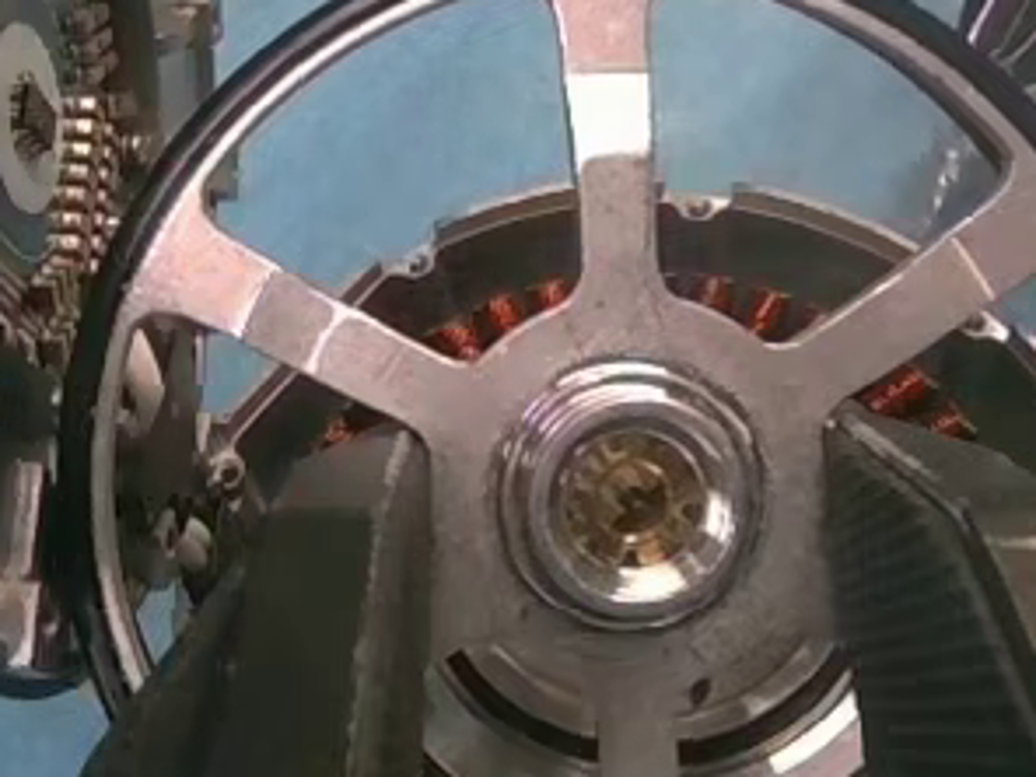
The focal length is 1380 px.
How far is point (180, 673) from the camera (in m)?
0.071
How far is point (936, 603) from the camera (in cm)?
7.6
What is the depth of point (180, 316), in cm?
10.1
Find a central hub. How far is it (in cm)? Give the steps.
Pixel: (628, 467)
Endpoints: (628, 362), (628, 628)
Apparent size = 628 - 362 = 266 px
True size ≈ 1.9 cm
Depth = focal length · true size / apparent size = 1380 · 1.9 / 266 = 9.9 cm
